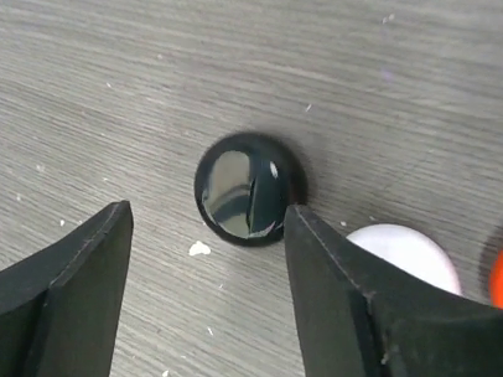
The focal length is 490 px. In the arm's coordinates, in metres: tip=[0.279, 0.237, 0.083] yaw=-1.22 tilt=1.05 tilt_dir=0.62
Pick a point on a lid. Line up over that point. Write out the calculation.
Lid: at (249, 175)
Spot straight below the gripper: (259, 214)
Error right in the picture ~ -0.004 m
Error up in the picture ~ 0.015 m
Picture right, in the arm's axes = (cos(yaw), sin(yaw)) = (cos(-1.22), sin(-1.22)) = (0.344, -0.939)
Picture up, in the arm's axes = (-sin(yaw), cos(yaw)) = (0.939, 0.344)
Move = error right * picture right + error up * picture up = -0.004 * (0.344, -0.939) + 0.015 * (0.939, 0.344) = (0.013, 0.009) m
Target = tip + move = (0.279, 0.237) + (0.013, 0.009) = (0.292, 0.246) m
Distance to move = sqrt(0.013**2 + 0.009**2) = 0.016 m
Lined up to begin with (within 0.02 m)? 0.016 < 0.02, so yes
